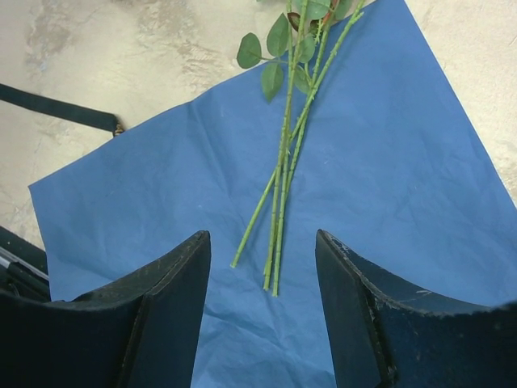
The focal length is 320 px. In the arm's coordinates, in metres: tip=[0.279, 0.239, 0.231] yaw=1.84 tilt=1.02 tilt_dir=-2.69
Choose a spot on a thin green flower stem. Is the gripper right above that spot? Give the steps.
Thin green flower stem: pixel (284, 139)
Spot straight below the gripper: (318, 236)
Offset right in the image ~ -0.031 m
Offset up in the image ~ 0.106 m
Image right, in the arm's axes = (cos(yaw), sin(yaw)) = (cos(1.84), sin(1.84)) = (-0.266, 0.964)
Image up, in the arm's axes = (-sin(yaw), cos(yaw)) = (-0.964, -0.266)
Move = offset right * image right + offset up * image up = -0.031 * (-0.266, 0.964) + 0.106 * (-0.964, -0.266) = (-0.094, -0.058) m
Goal = tip + move = (0.279, 0.239) + (-0.094, -0.058) = (0.185, 0.181) m
Length of the move = sqrt((-0.094)**2 + (-0.058)**2) = 0.110 m
Lined up (within 0.02 m)? 0.110 >= 0.02, so no
